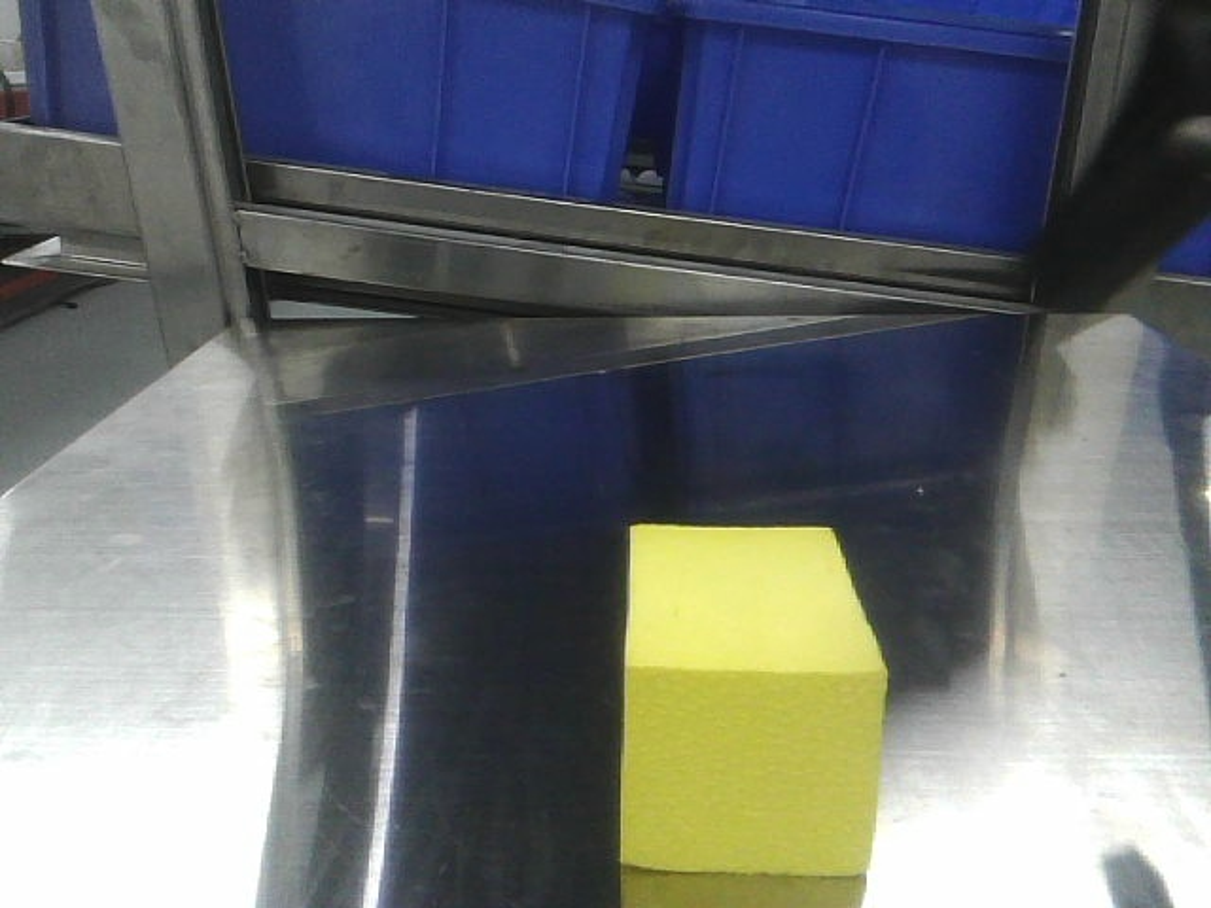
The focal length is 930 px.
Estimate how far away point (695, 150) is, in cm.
70.0
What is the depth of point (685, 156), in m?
0.709
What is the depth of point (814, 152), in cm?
69.6
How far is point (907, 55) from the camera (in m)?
0.661
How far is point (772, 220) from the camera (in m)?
0.712
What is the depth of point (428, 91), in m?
0.689
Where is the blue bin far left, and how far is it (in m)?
(70, 80), 0.708 m
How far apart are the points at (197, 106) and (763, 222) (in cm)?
40.4
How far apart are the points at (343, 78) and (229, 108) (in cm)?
8.7
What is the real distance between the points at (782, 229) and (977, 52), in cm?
17.7
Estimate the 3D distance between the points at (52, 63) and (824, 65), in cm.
57.3
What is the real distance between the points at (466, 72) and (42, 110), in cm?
33.4
